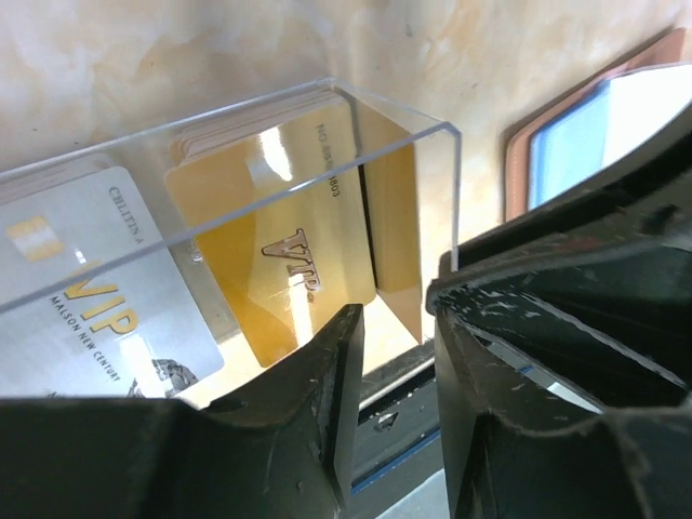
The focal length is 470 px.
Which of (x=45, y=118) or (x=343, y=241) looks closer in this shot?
(x=45, y=118)

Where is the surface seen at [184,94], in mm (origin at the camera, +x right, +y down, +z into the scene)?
(-48, -50, 146)

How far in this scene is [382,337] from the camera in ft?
0.848

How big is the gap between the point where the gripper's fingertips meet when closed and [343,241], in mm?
38

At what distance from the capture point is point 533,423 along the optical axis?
0.038 meters

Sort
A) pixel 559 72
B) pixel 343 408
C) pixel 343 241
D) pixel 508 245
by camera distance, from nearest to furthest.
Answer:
pixel 343 408 < pixel 508 245 < pixel 343 241 < pixel 559 72

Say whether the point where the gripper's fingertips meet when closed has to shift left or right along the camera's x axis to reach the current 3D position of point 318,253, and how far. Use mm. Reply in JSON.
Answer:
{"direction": "left", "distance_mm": 26}

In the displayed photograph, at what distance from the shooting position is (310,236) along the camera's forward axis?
0.536 feet

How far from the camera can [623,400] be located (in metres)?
0.126

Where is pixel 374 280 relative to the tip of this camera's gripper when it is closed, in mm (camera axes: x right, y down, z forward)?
(-4, -11, 42)

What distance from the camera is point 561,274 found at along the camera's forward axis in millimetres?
122

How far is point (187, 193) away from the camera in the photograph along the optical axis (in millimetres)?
136

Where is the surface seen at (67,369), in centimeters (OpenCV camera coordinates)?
(-8.4, 3.3, 15.0)

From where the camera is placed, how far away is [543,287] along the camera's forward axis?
0.127 meters

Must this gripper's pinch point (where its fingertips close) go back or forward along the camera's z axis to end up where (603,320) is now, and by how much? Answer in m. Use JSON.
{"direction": "back", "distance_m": 0.026}

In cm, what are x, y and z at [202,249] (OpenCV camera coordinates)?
(-4.2, -0.3, 14.5)

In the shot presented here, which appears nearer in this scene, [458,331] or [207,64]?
[458,331]

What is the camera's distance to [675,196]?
95 mm

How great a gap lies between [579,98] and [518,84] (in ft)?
0.163

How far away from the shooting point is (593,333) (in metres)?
0.125

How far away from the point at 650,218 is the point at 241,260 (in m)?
0.116

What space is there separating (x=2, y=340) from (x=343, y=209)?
104 millimetres

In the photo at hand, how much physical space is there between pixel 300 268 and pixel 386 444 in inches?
7.83

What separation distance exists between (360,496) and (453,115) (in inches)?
10.19

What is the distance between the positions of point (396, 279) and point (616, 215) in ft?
0.273

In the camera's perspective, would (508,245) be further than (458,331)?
Yes

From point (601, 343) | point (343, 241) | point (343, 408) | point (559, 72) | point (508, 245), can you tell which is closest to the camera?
point (343, 408)
